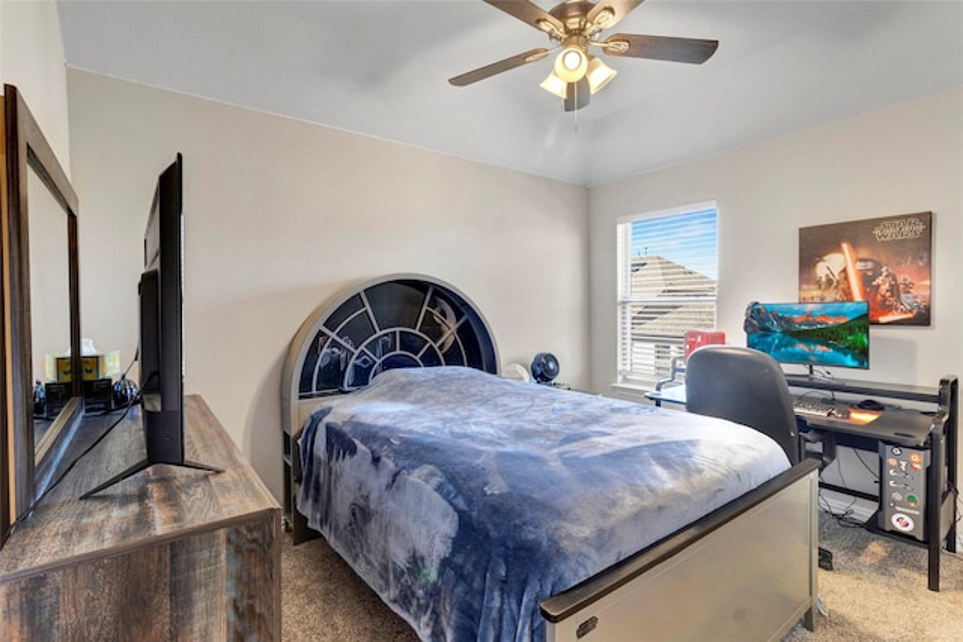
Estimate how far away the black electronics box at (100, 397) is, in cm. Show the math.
Edges: (97, 379), (97, 412)
Actual size ≈ 12.6 cm
Size in the image = 412 - 379 = 33 px
Focal length ≈ 470 px
Distance from the camera = focal length × actual size / size in the image = 470 × 12.6 / 33 = 179.5 cm
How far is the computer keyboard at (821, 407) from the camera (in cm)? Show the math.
Edges: (793, 404), (848, 411)
Actual size ≈ 30.6 cm
Size in the image = √((848 - 793)² + (411 - 404)²) = 55 px
Distance from the camera = focal length × actual size / size in the image = 470 × 30.6 / 55 = 261.5 cm
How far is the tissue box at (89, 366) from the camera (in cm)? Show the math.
Edges: (45, 369), (120, 365)
Actual size ≈ 27.4 cm
Size in the image = √((120 - 45)² + (369 - 365)²) = 75 px
Distance from the camera = focal length × actual size / size in the image = 470 × 27.4 / 75 = 171.7 cm
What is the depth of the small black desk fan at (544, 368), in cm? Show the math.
Edges: (544, 351), (544, 384)
Actual size ≈ 26.8 cm
Size in the image = 384 - 351 = 33 px
Distance from the camera = focal length × actual size / size in the image = 470 × 26.8 / 33 = 381.7 cm
